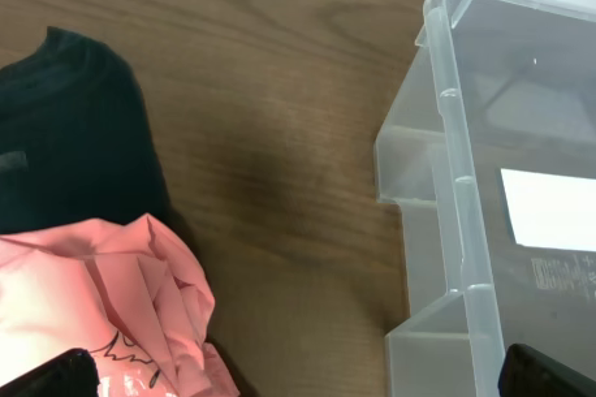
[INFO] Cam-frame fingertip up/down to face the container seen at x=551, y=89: up
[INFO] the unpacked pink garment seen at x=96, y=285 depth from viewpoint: 21 centimeters
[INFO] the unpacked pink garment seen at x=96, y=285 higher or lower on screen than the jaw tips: higher
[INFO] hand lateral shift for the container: 20 centimeters to the right
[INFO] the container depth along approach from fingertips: 26 centimeters
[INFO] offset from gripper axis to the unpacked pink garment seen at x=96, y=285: 10 centimeters to the left and 5 centimeters down
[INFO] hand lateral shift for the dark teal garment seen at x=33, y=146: 16 centimeters to the left
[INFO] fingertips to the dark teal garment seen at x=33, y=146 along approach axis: 19 centimeters
